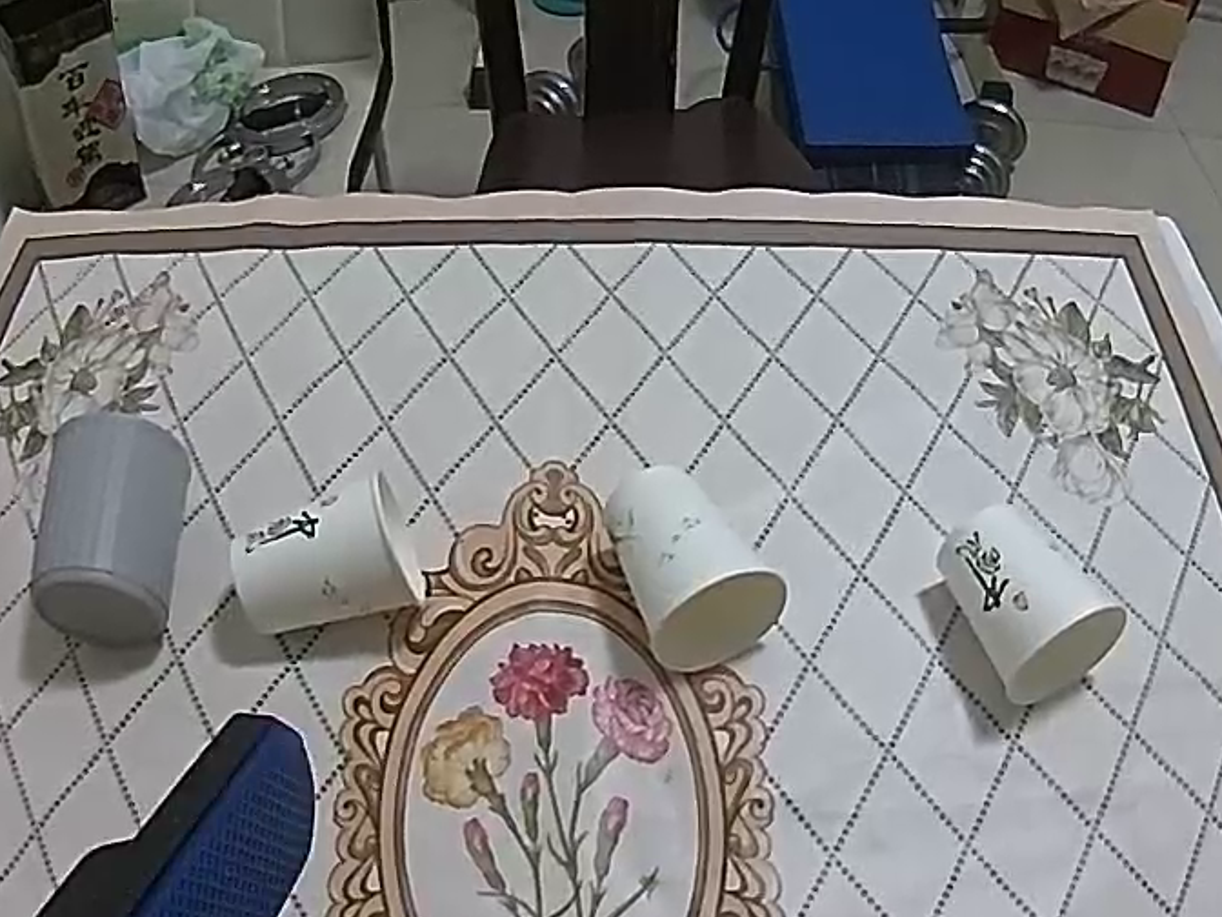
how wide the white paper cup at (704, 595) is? 6.1 centimetres
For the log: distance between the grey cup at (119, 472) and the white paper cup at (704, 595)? 31.2 centimetres
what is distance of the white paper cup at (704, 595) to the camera 52.2 centimetres
